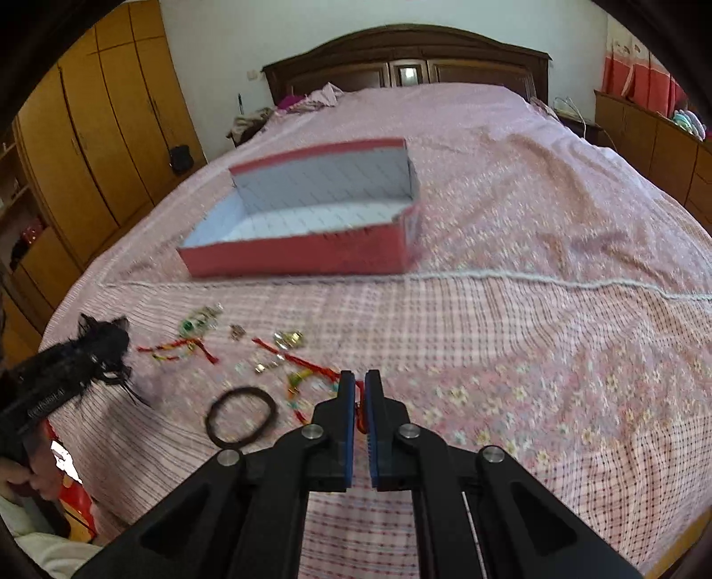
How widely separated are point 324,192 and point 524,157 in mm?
388

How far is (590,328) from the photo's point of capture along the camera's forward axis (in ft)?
0.535

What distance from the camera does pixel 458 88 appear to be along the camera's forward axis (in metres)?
1.098

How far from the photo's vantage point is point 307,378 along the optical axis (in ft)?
0.624

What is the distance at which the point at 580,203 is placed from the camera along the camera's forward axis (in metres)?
0.250

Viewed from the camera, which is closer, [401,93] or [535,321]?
[535,321]

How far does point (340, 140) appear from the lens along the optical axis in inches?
25.96

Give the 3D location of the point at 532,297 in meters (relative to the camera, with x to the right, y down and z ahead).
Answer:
(0.147, -0.010, 0.196)

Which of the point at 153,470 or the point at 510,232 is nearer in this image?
the point at 153,470

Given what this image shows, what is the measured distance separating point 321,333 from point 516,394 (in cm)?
14.8

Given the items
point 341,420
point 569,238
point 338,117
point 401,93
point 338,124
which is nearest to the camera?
point 341,420

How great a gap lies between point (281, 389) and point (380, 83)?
77.13 inches

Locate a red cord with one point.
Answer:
(362, 412)

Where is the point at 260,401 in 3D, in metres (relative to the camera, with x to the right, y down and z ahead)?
(-0.069, 0.066, 0.179)

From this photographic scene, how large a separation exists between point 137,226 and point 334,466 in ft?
2.890

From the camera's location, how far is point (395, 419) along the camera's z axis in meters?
0.084

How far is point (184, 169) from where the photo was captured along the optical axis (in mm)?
1773

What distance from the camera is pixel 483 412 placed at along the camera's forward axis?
5.28 inches
